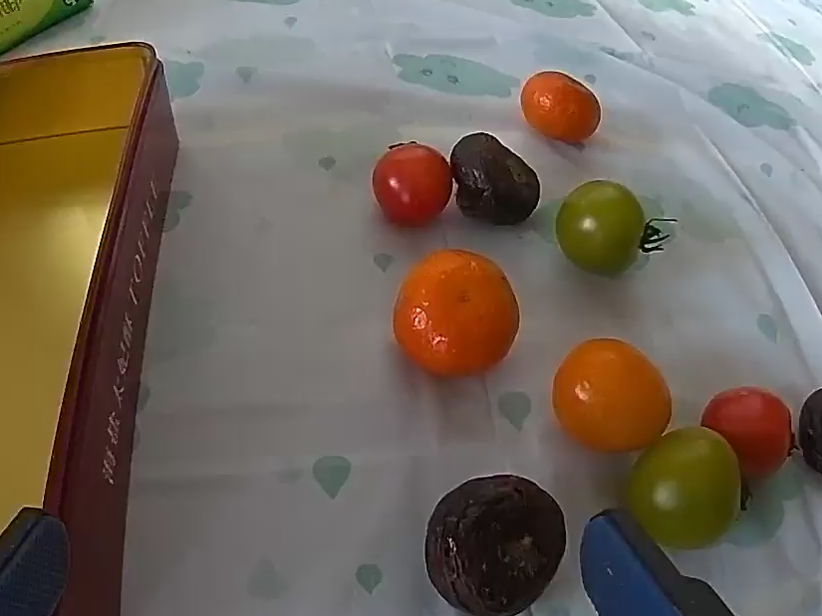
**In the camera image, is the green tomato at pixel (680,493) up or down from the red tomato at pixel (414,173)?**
Down.

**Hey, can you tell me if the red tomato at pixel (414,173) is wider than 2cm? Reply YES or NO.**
YES.

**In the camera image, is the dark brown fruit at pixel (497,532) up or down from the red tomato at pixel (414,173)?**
Down.

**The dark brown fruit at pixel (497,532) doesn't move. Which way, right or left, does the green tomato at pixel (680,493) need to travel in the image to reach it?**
Left.

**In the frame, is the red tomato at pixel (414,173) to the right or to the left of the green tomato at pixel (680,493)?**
Left.

